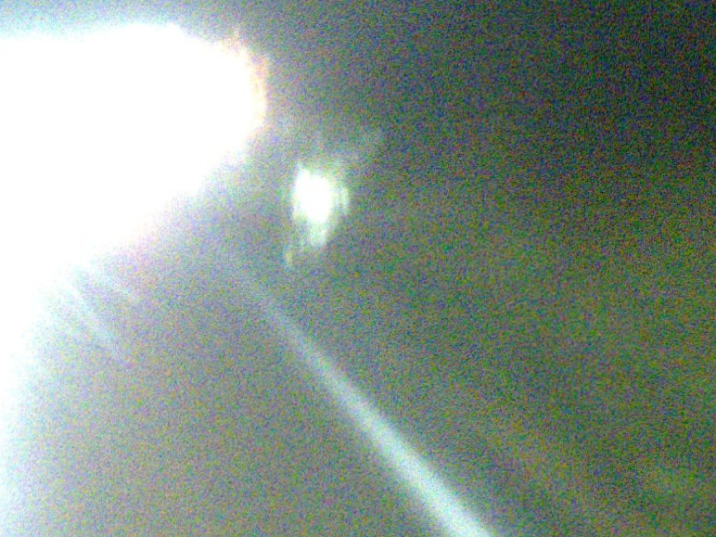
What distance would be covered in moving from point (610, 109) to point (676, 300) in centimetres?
575

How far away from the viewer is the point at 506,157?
132 feet

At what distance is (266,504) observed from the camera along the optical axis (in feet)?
40.8

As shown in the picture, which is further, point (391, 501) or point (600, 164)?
point (600, 164)

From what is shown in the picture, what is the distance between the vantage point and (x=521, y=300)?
2967cm

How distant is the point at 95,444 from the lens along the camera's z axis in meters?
14.5

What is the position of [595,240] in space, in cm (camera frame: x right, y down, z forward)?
(265, -32, 3586)

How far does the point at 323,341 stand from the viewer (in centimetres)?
2154

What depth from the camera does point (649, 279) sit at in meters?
29.4

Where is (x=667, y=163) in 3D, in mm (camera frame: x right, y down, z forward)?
(3001, -1011, 31154)

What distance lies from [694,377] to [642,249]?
11490 mm

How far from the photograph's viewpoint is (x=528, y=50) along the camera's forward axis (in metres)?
40.3

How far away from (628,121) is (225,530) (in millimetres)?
21775

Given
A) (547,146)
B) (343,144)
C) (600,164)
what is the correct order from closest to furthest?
(600,164) → (343,144) → (547,146)

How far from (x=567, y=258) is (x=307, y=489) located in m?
22.5

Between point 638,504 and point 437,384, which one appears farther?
point 437,384

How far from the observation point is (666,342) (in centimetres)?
2411

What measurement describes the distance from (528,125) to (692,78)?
9.23 meters

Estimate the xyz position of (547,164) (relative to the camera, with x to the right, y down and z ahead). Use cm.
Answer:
(234, -127, 3948)

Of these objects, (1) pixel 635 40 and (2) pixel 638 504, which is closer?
(2) pixel 638 504

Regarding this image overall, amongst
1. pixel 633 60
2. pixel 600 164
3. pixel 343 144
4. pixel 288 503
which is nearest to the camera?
pixel 288 503

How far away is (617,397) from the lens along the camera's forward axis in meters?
19.7

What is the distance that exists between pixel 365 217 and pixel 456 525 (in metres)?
23.0
